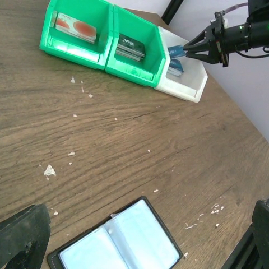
Q1. L/R offset to the green plastic two-compartment bin at [75, 53] from the tips?
A1. left 0.140m

Q2. Report the depth value at the green plastic two-compartment bin at [75, 53].
A2. ~0.408m

Q3. Vertical offset of the green plastic two-compartment bin at [75, 53] w.r.t. gripper axis, end-effector frame.
A3. up 0.041m

